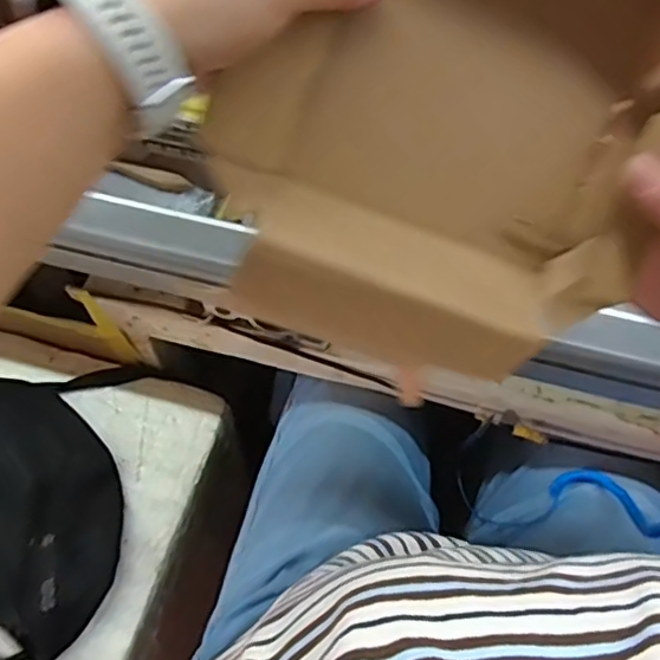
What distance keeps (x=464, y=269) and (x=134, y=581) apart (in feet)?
1.523

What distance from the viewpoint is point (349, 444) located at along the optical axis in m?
0.591

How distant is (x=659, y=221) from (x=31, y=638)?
0.552 metres

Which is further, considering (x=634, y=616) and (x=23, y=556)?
(x=23, y=556)

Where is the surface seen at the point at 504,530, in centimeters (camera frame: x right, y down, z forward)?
(15.0, 17.1, 59.5)

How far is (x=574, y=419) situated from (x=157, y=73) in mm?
481

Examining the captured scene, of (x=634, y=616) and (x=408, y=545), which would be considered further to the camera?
(x=408, y=545)

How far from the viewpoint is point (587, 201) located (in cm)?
33.3

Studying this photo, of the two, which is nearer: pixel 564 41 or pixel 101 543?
pixel 564 41

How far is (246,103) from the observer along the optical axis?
0.279m

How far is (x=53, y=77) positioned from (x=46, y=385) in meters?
0.547

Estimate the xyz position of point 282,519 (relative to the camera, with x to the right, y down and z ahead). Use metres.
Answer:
(-0.038, 0.153, 0.569)

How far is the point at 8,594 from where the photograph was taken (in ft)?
1.872

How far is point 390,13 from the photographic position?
29.3cm

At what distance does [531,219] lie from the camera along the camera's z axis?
338 millimetres

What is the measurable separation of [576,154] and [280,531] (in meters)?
0.376

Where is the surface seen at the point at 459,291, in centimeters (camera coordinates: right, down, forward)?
(6.2, -1.9, 32.9)

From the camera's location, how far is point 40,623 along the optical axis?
572 millimetres

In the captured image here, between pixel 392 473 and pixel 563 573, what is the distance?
303 mm

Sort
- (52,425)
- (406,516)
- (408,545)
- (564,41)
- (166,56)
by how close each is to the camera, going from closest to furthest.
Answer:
(166,56) → (564,41) → (408,545) → (406,516) → (52,425)

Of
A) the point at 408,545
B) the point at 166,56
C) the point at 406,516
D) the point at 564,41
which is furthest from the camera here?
the point at 406,516

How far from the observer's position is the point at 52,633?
0.576m

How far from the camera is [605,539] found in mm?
578
